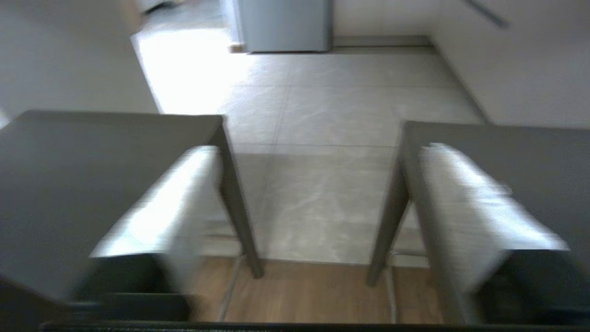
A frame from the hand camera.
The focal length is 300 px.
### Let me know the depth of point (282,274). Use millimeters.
911 mm

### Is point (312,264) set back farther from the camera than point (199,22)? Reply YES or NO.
NO

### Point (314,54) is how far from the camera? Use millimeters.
2183 mm

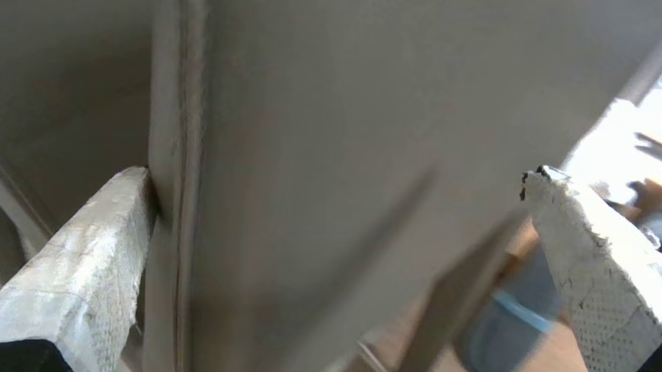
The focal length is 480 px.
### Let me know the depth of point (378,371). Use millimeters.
837 mm

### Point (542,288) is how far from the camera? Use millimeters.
846 mm

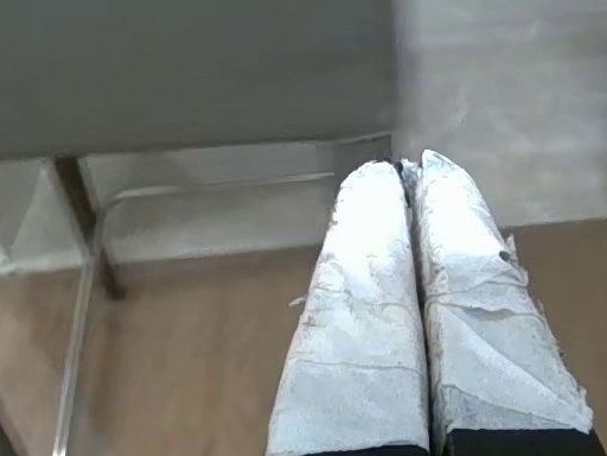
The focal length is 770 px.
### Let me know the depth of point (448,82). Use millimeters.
1399 mm

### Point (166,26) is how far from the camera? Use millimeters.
372 mm

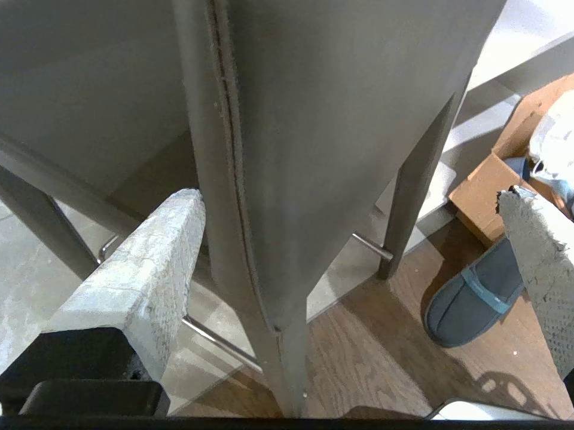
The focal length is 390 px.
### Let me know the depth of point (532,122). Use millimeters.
720 mm

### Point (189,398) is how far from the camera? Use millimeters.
716 mm

